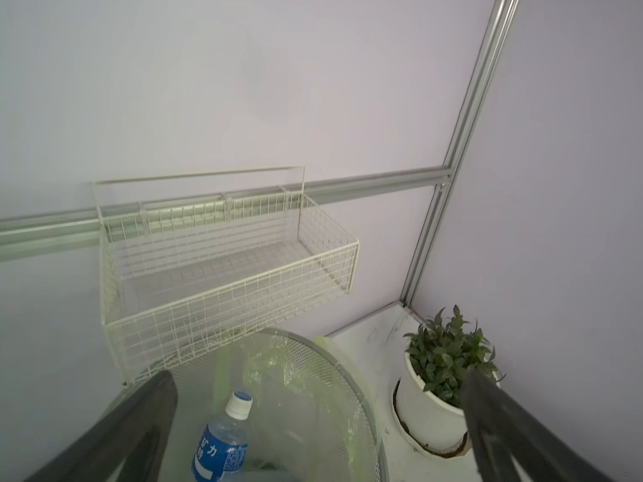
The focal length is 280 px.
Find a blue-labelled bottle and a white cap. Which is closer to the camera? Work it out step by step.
Blue-labelled bottle: pixel (218, 460), depth: about 32.6 cm
White cap: pixel (241, 400), depth: about 36.5 cm
Comparison: 32.6 < 36.5
Answer: blue-labelled bottle
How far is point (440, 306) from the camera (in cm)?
82.4
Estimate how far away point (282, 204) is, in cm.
46.6
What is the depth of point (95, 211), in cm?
32.5
